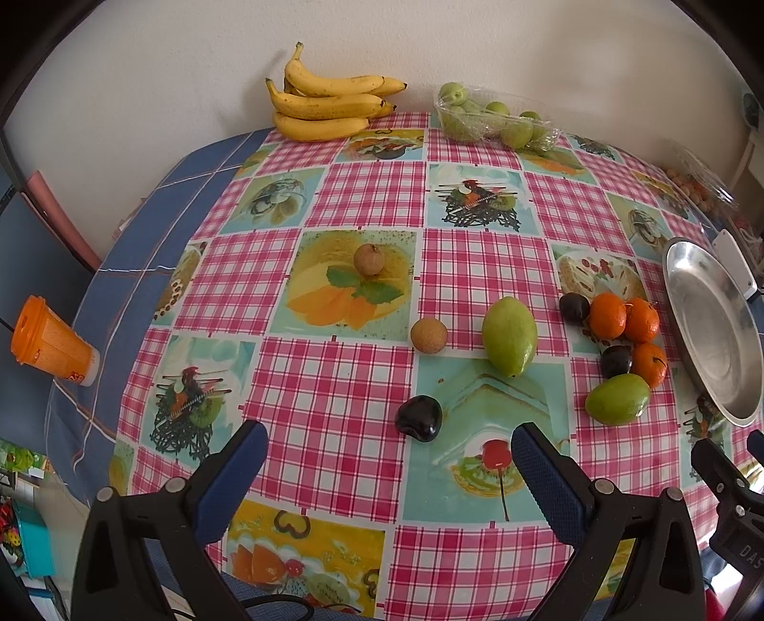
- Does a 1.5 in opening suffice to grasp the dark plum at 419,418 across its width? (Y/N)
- Y
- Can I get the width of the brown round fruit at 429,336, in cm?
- roughly 2.5 cm
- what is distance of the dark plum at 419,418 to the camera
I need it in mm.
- roughly 166 mm
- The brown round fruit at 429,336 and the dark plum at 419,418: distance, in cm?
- roughly 5.5 cm
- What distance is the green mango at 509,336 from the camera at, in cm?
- roughly 17.2 cm
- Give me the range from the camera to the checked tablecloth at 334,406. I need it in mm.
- roughly 194 mm
